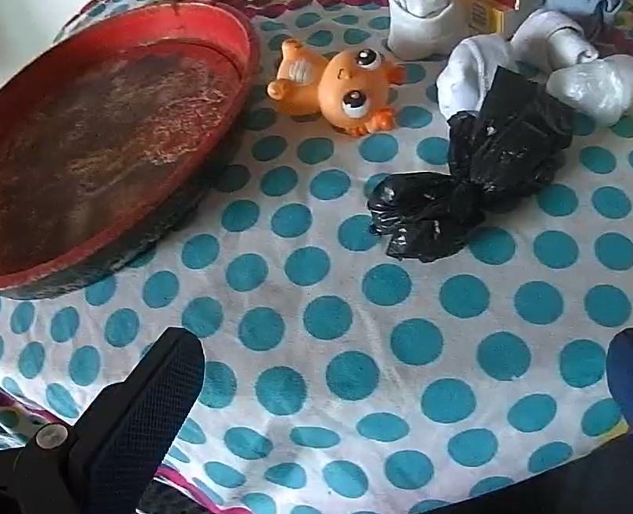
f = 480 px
Tell me the distance from the viewpoint to pixel x=304, y=412.
[A] 463 millimetres
[B] 316 millimetres
[C] 216 millimetres
Answer:
[C] 216 millimetres
Tell me the distance from the viewpoint to pixel x=336, y=495.
[A] 240 millimetres
[B] 132 millimetres
Answer:
[A] 240 millimetres
Tell me the distance from the viewpoint to pixel x=78, y=127.
[A] 382 millimetres
[B] 152 millimetres
[C] 241 millimetres
[D] 605 millimetres
Answer:
[A] 382 millimetres
Tell me the distance from the viewpoint to pixel x=26, y=146.
[A] 823 millimetres
[B] 388 millimetres
Answer:
[B] 388 millimetres
Tell me the distance from the viewpoint to pixel x=330, y=325.
[A] 81 millimetres
[B] 138 millimetres
[C] 398 millimetres
[D] 234 millimetres
Answer:
[D] 234 millimetres
